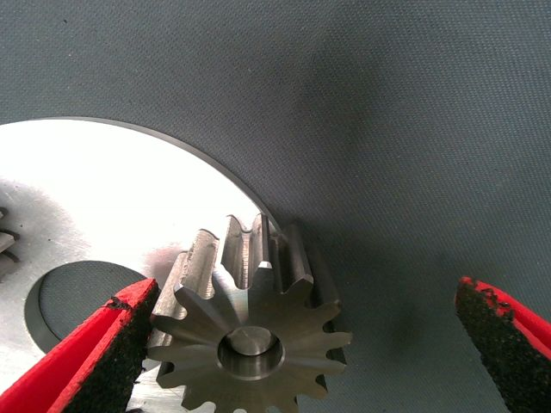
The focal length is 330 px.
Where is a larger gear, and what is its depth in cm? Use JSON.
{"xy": [251, 342], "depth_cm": 8.5}
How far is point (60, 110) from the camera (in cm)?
9.0
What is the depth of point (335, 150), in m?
0.103
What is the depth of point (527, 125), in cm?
10.8
